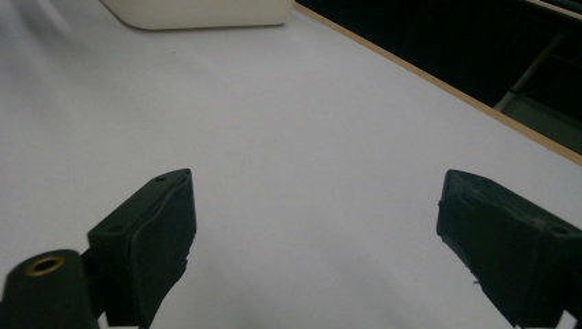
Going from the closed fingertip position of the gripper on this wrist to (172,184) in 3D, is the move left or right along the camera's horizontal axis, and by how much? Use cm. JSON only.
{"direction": "left", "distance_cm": 4.2}

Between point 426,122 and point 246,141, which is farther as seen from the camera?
point 426,122

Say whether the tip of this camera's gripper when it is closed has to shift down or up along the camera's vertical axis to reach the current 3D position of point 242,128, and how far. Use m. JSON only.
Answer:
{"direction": "up", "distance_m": 0.036}

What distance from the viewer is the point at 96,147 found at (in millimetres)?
191

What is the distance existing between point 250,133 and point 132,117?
0.088 metres

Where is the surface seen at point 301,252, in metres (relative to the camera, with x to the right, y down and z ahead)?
(0.006, 0.050, 0.169)

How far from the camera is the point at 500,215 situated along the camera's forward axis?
72mm

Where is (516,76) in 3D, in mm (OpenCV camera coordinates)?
(1028, -402, 1345)

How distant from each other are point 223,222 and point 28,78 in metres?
0.195

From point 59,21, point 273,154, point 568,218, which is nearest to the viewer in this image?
point 273,154

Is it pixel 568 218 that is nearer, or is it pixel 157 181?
pixel 157 181

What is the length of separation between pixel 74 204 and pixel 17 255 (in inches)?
1.28

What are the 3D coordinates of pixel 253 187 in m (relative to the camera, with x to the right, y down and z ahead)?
(-0.025, 0.015, 0.197)

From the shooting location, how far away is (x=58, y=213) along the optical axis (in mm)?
153

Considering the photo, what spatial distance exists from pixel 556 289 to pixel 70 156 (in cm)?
22.6

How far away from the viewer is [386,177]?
9.35 inches

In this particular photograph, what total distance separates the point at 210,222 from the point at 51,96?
0.526 ft

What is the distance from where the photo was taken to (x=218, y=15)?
0.365 metres

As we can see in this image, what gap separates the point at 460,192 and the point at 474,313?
121 mm

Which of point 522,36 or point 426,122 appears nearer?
point 426,122

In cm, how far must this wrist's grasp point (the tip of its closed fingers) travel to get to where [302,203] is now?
8.6

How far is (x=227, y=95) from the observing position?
0.273 m

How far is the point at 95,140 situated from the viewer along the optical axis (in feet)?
0.639

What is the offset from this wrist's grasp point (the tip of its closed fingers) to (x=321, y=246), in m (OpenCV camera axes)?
(0.010, 0.042, 0.063)

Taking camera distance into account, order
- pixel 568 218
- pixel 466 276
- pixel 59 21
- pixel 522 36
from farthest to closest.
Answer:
pixel 522 36
pixel 59 21
pixel 568 218
pixel 466 276

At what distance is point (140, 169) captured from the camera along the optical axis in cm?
18.6

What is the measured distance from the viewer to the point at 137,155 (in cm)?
19.4
